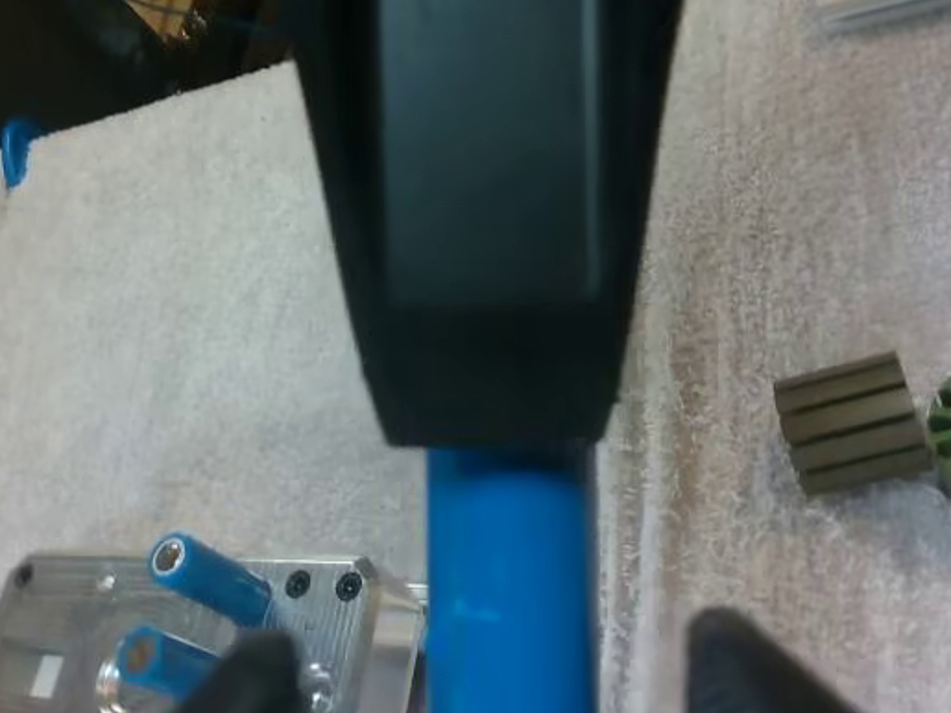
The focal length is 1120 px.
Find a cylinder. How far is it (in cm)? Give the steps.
Pixel: (512, 632)
Edges: (429, 612), (595, 612)
Size in pixels = 595 - 429 = 166 px
Actual size ~ 1.7 cm
Distance from the camera = focal length * actual size / size in pixels = 1120 * 1.7 / 166 = 11.5 cm
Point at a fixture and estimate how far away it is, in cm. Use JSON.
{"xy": [63, 614], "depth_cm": 45.2}
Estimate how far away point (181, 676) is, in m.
0.369
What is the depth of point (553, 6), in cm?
9.2
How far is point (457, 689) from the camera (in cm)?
11.3
